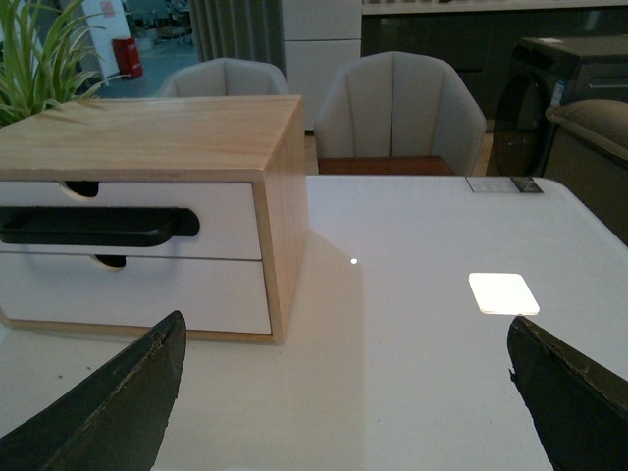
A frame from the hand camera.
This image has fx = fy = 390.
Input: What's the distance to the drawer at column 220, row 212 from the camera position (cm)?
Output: I'd say 35 centimetres.
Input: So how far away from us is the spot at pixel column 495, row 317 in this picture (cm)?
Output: It's about 49 centimetres away.
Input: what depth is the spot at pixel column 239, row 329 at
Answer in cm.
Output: About 43 centimetres.
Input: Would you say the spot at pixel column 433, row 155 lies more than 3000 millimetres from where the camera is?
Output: no
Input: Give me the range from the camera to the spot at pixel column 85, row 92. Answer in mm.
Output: It's 649 millimetres away.
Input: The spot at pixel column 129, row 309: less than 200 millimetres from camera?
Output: no
